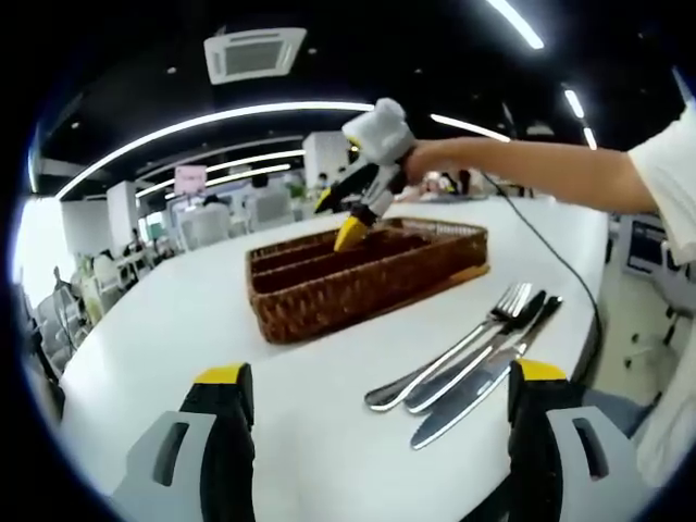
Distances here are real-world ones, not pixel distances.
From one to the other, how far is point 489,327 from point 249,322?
10.24 inches

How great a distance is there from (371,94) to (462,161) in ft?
12.696

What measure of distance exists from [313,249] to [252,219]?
227.2cm

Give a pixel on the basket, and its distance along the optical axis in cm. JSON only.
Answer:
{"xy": [326, 294], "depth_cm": 21.1}

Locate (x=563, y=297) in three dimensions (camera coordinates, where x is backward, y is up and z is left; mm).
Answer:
(-202, -35, -232)

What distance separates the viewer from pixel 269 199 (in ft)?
7.268

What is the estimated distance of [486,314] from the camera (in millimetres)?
208

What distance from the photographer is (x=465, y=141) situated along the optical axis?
252 mm

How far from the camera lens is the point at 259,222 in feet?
7.330

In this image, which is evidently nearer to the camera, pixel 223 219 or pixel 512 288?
pixel 512 288

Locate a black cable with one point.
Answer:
(564, 262)

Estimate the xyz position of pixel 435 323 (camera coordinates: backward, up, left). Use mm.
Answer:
(-209, -53, -62)

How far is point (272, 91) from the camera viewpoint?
242.3 centimetres

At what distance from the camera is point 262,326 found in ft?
0.647

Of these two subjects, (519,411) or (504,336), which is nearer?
(519,411)

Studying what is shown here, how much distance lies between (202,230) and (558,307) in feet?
7.657

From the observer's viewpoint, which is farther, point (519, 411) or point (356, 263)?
point (356, 263)

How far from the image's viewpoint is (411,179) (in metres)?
0.288

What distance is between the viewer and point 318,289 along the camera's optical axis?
206 mm
